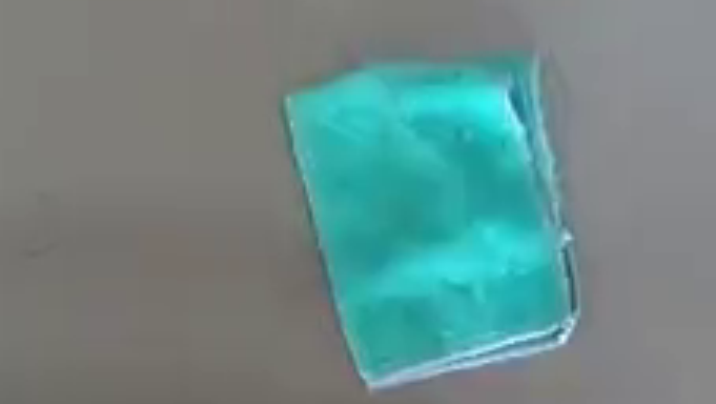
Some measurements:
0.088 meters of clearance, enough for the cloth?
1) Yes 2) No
2) No

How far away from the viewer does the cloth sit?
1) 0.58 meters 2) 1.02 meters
1) 0.58 meters

